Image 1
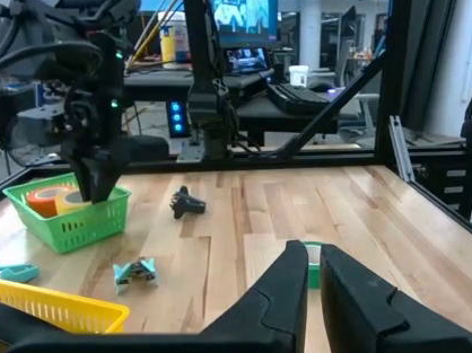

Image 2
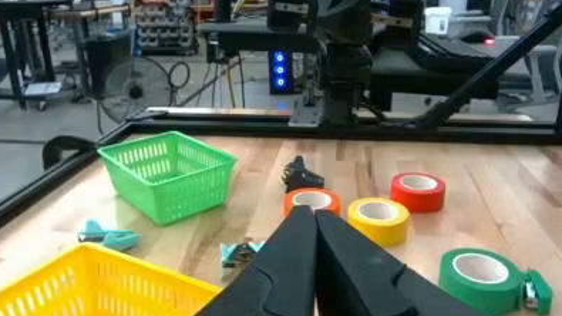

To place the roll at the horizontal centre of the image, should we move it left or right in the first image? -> Right
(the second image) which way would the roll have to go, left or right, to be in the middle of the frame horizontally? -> Left
